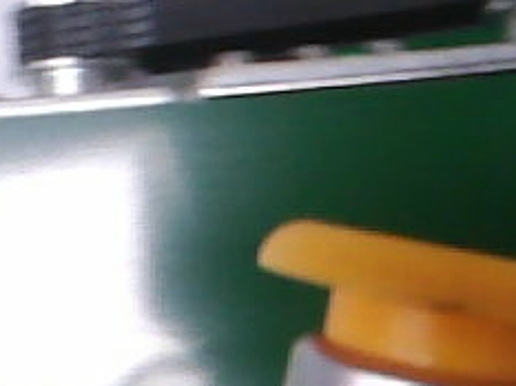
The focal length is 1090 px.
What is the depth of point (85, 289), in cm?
19.5
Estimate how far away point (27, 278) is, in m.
0.194
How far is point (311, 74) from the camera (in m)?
0.202
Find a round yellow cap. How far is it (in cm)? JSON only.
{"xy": [424, 309], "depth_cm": 10.5}
